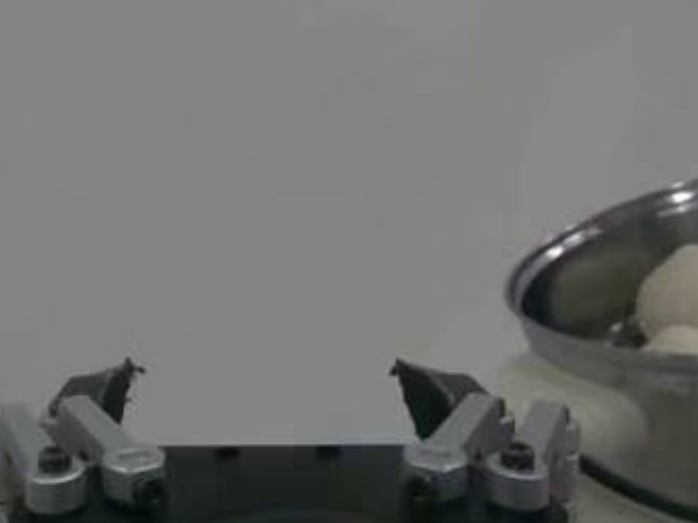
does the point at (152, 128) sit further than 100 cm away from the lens no
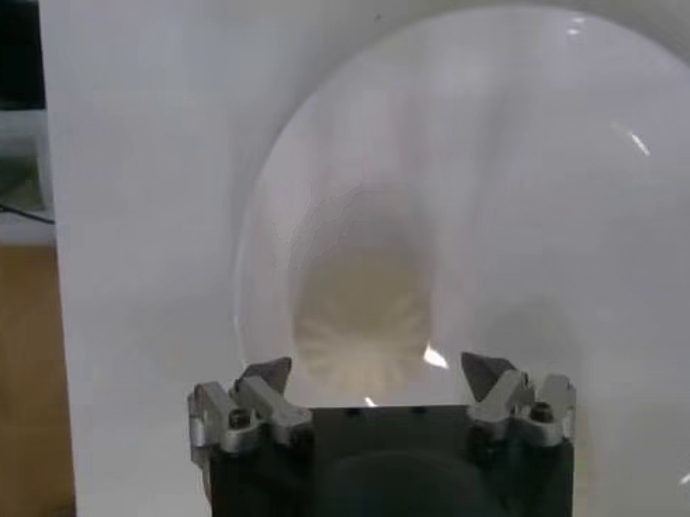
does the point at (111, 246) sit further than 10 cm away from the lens yes
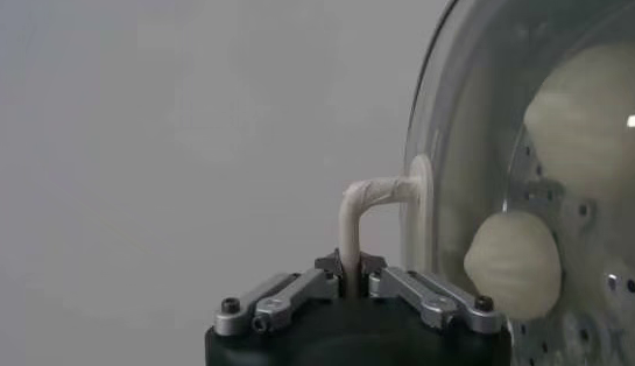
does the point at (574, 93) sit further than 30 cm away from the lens no
